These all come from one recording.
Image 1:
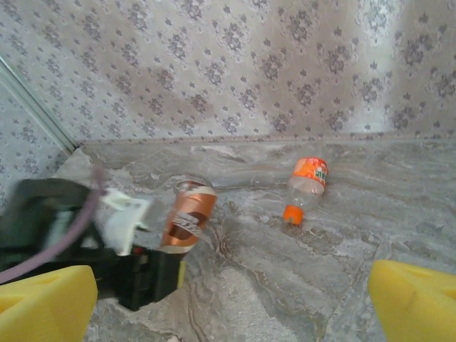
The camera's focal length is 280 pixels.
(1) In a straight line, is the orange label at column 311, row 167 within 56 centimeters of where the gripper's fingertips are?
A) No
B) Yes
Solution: B)
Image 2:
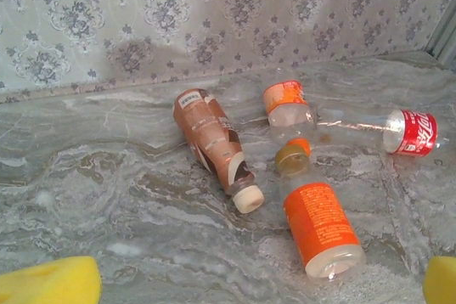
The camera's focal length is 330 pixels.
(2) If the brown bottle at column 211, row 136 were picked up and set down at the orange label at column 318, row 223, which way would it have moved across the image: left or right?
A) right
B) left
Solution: A)
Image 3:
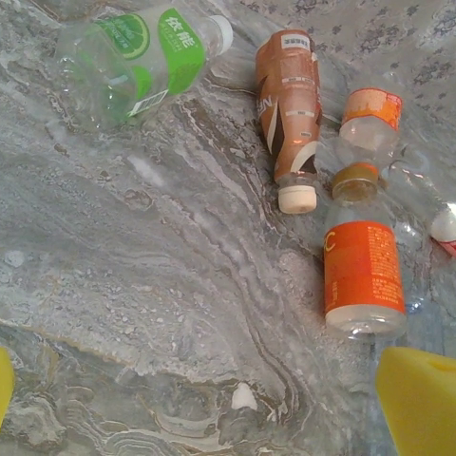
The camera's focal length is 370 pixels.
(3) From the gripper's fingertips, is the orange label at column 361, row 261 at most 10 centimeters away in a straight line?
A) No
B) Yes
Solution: A)
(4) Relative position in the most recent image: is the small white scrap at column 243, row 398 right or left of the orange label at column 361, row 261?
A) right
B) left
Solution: B)
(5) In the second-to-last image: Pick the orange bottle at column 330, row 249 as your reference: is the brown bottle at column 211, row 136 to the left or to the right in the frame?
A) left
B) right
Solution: A)
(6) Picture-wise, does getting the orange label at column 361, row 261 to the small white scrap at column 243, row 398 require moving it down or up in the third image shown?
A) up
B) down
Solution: B)
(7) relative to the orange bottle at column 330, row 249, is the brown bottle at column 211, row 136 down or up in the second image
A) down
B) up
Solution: B)
